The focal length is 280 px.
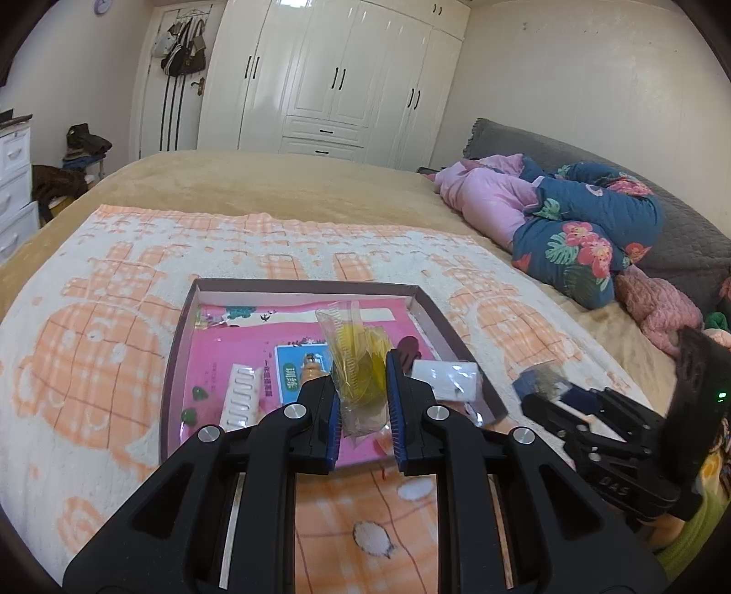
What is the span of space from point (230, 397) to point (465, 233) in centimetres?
83.4

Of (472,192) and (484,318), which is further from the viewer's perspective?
(472,192)

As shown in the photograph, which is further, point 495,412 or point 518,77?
point 518,77

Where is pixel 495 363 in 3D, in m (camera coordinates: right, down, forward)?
(0.174, 0.097, 0.340)

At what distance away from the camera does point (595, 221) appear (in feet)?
1.95

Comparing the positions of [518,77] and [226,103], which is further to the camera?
[226,103]

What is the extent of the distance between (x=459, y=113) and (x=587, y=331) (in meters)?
2.63

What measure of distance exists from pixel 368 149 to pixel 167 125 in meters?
2.19

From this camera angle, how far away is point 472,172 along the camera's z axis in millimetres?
936

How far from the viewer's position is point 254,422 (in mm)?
175

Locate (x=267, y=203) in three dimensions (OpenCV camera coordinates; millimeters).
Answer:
(-246, -220, 654)

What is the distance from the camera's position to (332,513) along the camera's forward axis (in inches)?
6.25

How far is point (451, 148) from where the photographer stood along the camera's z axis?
8.121 ft

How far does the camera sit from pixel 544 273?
25.74 inches

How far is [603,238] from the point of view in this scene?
21.38 inches

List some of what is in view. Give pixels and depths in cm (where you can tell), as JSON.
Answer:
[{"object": "orange-and-white towel", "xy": [92, 329]}, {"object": "clear plastic bag", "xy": [361, 360]}, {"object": "shallow box", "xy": [183, 347], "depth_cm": 22.9}]

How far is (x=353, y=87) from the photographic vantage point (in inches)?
83.33

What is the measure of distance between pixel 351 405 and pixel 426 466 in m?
0.06
